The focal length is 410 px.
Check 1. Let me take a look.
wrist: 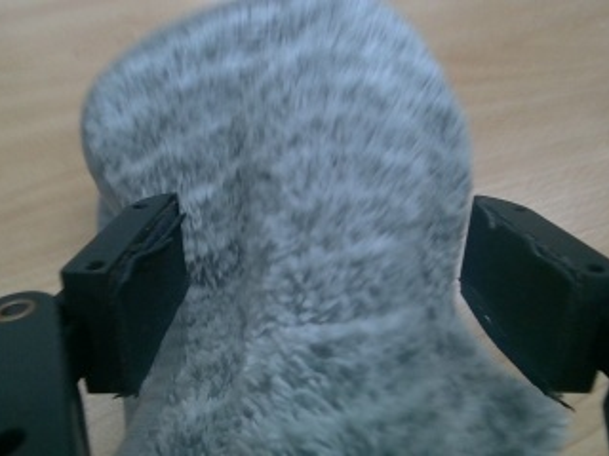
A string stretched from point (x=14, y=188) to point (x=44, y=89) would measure 5.0 cm.
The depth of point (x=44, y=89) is 17.3 cm.
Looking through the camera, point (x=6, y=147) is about 15.8 cm away.
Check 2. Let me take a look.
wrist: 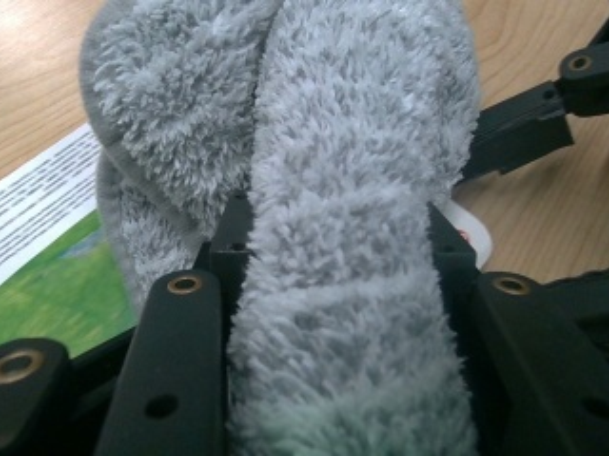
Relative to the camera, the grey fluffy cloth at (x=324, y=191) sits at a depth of 7.6 cm.
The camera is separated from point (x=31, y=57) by 16.6 cm.
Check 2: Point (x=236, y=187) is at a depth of 10.4 cm.
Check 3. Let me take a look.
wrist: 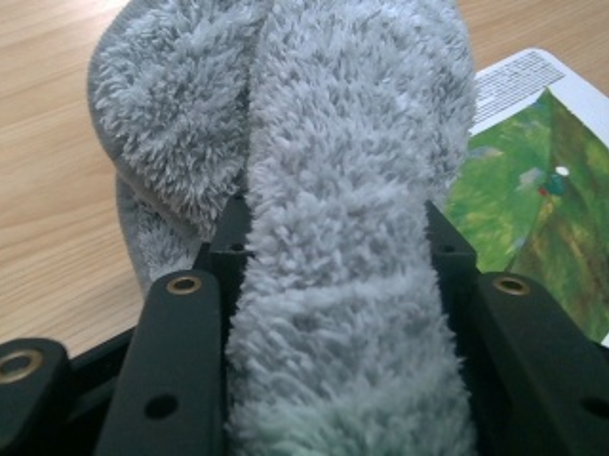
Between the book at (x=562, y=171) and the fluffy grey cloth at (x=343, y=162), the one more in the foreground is the fluffy grey cloth.
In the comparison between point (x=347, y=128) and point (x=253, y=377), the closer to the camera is point (x=253, y=377).
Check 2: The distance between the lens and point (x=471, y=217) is 13.1 cm.
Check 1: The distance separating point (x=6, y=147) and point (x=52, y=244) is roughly 5.1 cm.
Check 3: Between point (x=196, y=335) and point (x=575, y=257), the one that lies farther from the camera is point (x=575, y=257).
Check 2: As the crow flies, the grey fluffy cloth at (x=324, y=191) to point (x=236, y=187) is 3.5 cm.
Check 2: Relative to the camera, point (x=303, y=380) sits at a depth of 6.0 cm.
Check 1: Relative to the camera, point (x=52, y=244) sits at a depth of 13.9 cm.
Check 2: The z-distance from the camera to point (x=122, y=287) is 11.3 cm.
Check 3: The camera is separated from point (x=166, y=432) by 4.6 cm.
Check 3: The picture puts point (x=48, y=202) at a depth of 17.2 cm.
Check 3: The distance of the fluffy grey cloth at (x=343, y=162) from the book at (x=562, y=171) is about 15.0 cm.
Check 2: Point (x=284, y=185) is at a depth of 7.9 cm.
